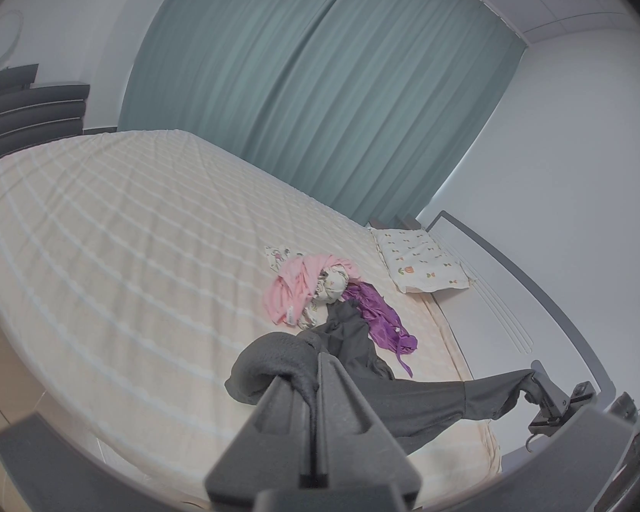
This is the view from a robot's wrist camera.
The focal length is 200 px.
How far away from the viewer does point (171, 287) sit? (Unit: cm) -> around 34.5 centimetres
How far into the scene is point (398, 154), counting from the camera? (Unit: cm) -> around 149.8 centimetres
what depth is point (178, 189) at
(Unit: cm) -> around 60.3 centimetres
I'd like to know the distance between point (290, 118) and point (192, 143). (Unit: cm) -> around 78.6 centimetres
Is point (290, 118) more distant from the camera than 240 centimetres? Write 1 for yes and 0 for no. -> 0
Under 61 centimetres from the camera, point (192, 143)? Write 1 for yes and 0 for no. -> 0
